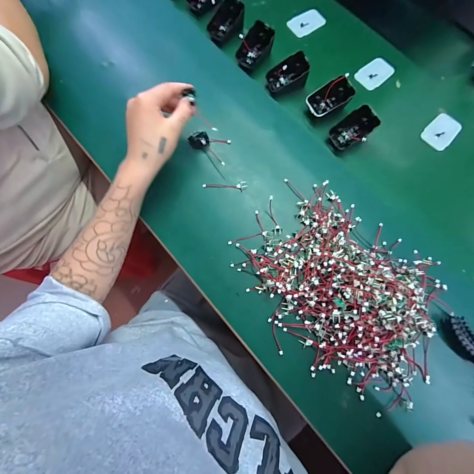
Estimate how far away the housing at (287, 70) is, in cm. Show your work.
Endpoints: (266, 87), (309, 64)
Physical span ≈ 8.3 cm
Span in the image = √((309 - 266)² + (87 - 64)²) = 49 px
Focal length ≈ 250 px
Depth = focal length · physical span / span in the image = 250 · 8.3 / 49 = 42.3 cm
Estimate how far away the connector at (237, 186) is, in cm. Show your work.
Endpoints: (203, 188), (247, 185)
Physical span ≈ 6.9 cm
Span in the image = √((247 - 203)² + (188 - 185)²) = 44 px
Depth = focal length · physical span / span in the image = 250 · 6.9 / 44 = 39.2 cm
